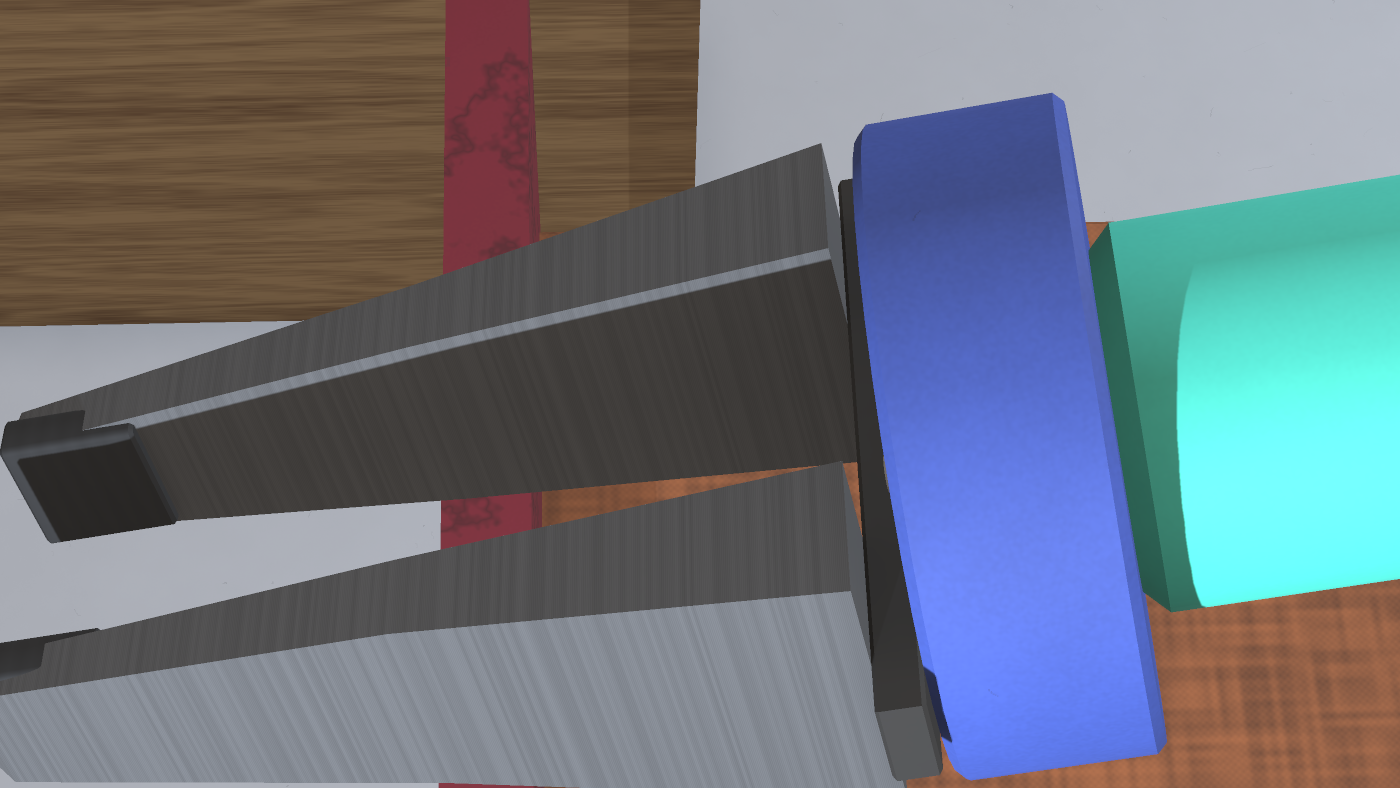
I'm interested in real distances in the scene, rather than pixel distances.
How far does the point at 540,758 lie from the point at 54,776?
6.3 centimetres

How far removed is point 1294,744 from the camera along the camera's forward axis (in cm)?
77.2

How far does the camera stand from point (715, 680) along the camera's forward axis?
1.181ft

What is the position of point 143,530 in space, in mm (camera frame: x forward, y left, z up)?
(1739, 315, -77)

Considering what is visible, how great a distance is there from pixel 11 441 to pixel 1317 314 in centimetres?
17.2

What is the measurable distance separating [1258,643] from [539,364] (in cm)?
42.7

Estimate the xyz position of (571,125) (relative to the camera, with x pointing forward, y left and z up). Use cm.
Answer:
(164.4, 6.9, 14.4)

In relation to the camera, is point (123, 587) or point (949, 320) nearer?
point (949, 320)

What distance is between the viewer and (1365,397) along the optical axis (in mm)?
353

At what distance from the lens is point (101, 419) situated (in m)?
0.41

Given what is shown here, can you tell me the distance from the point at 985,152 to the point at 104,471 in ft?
0.42

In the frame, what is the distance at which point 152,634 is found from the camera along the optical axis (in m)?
0.38

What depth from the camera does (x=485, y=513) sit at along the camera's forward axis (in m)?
0.68

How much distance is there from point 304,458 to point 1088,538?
118 mm

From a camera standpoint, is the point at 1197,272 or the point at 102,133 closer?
the point at 1197,272

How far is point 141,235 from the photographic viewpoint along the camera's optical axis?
1.72m

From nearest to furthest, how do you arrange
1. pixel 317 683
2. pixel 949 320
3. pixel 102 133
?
pixel 949 320 < pixel 317 683 < pixel 102 133

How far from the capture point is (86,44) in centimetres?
156.8

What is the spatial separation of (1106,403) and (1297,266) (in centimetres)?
3.4

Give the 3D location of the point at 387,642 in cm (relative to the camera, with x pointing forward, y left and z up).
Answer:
(36.3, 3.7, -2.9)

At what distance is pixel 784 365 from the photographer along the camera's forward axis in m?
0.40

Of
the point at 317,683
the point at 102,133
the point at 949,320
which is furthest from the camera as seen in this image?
the point at 102,133
